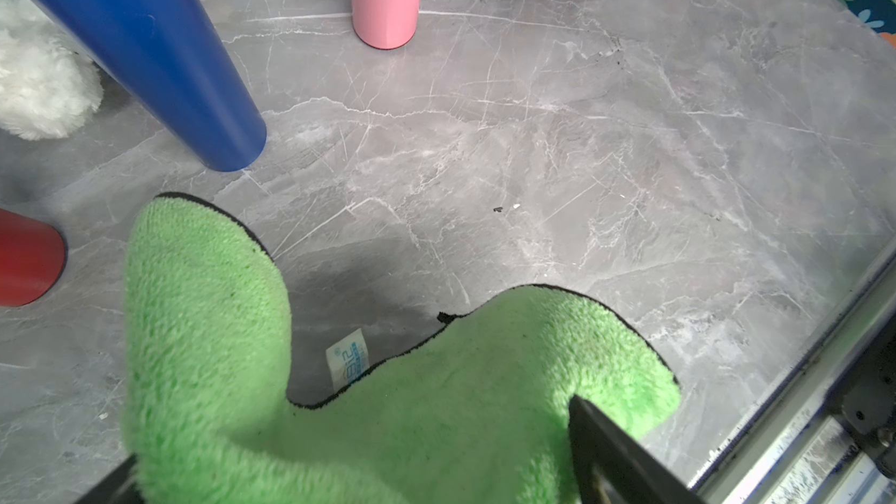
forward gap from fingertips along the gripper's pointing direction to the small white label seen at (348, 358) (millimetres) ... 141
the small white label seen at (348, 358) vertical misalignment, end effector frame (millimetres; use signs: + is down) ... 133
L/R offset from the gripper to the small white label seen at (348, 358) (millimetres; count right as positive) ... -39
